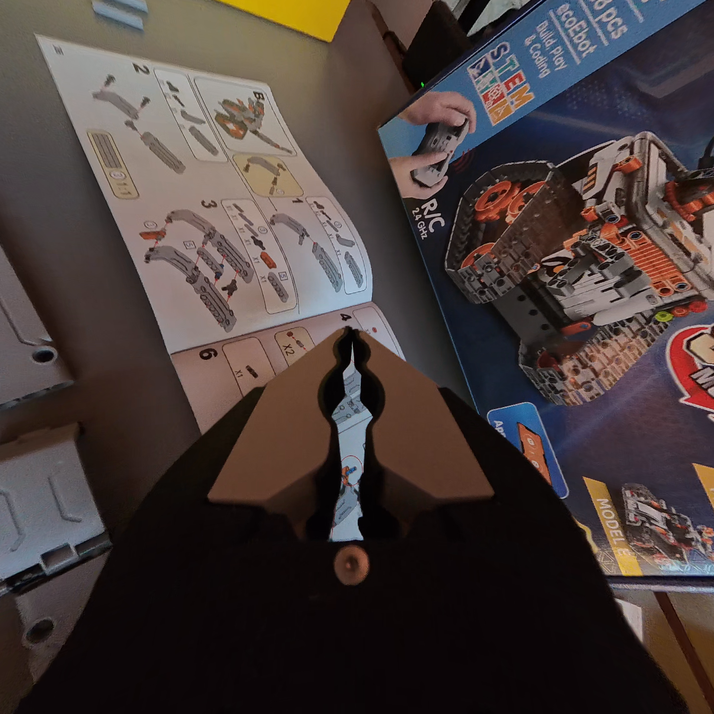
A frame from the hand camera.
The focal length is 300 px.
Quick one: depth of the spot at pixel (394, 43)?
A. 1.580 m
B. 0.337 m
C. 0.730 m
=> B. 0.337 m
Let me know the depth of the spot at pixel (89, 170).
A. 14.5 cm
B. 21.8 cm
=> A. 14.5 cm
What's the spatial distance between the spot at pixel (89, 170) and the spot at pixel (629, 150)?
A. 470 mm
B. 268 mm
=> B. 268 mm
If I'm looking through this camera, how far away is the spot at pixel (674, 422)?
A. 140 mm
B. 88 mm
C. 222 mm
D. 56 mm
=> A. 140 mm
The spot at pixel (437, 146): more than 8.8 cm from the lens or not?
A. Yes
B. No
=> A. Yes
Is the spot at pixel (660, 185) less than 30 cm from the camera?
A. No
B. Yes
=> B. Yes
